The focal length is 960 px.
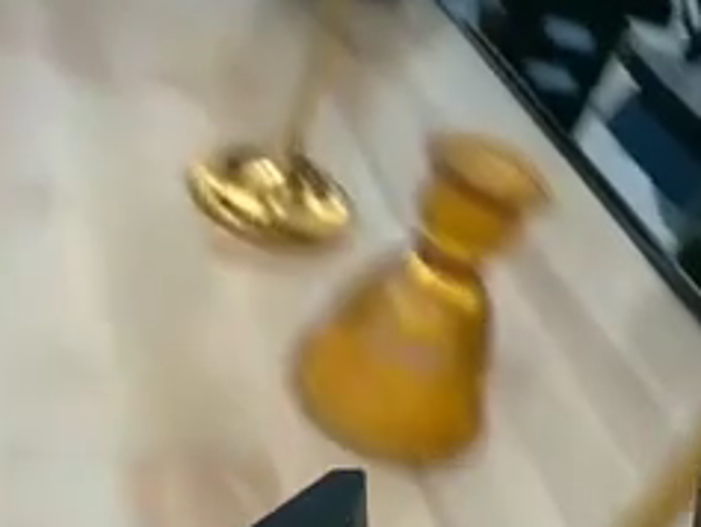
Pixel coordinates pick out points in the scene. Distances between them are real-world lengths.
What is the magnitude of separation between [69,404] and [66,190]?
10.4cm

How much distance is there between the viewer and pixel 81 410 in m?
0.271

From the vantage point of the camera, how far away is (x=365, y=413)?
290 mm

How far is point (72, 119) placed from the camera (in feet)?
1.274

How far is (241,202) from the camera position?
366 mm

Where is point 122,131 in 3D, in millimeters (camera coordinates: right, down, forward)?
(-88, -51, 393)

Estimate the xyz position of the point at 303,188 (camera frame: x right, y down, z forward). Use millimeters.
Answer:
(-18, -29, 386)

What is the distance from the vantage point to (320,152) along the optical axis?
1.405 feet

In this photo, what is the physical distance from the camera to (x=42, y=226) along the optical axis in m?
0.329

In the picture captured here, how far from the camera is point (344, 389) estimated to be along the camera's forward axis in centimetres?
29.3

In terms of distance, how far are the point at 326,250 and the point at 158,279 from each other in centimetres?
7.2

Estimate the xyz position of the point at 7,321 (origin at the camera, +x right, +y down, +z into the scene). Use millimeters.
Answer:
(-99, 17, 289)

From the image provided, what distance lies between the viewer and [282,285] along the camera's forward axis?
13.62 inches

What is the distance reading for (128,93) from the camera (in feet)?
1.373
